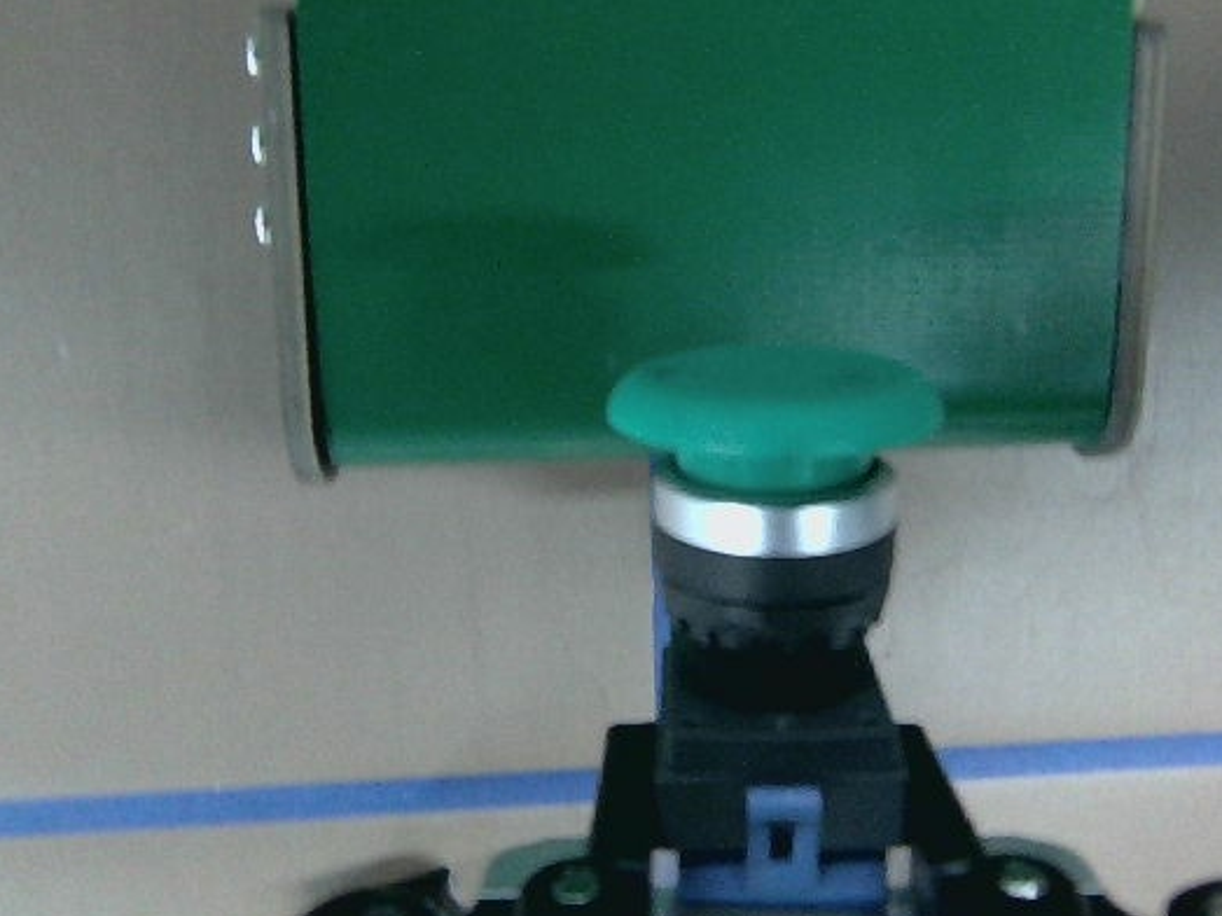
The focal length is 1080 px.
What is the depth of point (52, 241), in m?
0.251
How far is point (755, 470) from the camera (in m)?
0.132
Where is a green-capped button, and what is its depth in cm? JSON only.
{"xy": [767, 421], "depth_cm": 12.9}
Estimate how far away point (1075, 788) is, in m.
0.301
